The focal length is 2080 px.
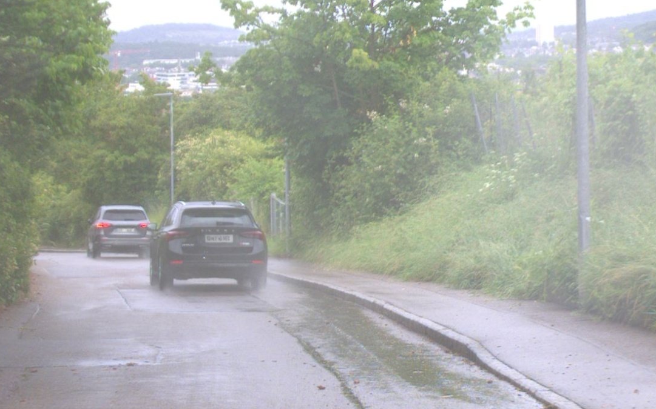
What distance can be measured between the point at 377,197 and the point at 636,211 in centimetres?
2009

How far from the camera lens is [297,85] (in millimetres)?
44129

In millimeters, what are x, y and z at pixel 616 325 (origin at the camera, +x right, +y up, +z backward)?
(2803, -1177, -20207)

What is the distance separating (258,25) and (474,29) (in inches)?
200

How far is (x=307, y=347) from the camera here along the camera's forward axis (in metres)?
21.0

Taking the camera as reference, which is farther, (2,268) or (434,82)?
(434,82)

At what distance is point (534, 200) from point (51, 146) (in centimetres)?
1169

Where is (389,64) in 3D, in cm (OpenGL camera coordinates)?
(127, 285, -4256)

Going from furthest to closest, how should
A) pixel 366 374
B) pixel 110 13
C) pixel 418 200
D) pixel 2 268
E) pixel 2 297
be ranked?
pixel 418 200
pixel 110 13
pixel 2 297
pixel 2 268
pixel 366 374

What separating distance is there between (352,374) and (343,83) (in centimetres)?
2911

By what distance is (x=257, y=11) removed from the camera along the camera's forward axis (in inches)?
1692

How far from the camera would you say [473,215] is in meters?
36.4

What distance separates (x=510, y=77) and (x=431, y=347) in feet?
74.4

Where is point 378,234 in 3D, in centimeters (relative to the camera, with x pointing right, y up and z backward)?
(103, -59, -4173)

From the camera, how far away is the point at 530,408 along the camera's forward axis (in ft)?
46.4

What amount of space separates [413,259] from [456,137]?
320 inches

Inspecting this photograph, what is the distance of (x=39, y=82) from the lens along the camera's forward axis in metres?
22.0

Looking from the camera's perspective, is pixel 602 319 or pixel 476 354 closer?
pixel 476 354

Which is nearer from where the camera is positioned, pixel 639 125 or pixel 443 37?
pixel 639 125

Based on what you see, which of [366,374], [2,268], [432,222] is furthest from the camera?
[432,222]

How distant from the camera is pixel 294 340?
72.4 ft

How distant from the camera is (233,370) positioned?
17.9 metres

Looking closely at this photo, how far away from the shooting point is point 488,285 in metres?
28.5
